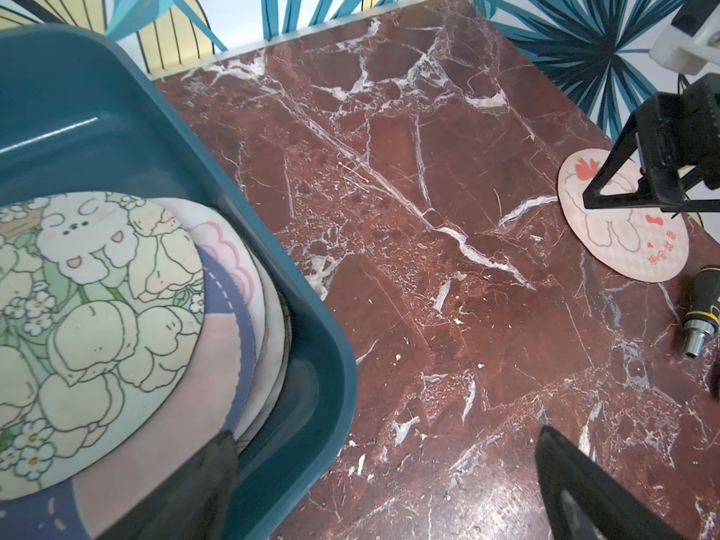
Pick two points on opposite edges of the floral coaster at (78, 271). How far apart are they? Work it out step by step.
True size: about 17.5 cm
Opposite edges: (78, 192), (78, 470)
Size in pixels = 470 - 192 = 278 px
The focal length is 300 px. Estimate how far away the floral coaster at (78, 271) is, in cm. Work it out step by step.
Depth = focal length * true size / size in pixels = 300 * 17.5 / 278 = 18.9 cm
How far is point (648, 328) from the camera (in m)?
0.32
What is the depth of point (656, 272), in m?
0.35
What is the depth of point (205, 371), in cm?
19.5
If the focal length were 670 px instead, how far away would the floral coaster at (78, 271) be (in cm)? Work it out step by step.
Depth = focal length * true size / size in pixels = 670 * 17.5 / 278 = 42.2 cm
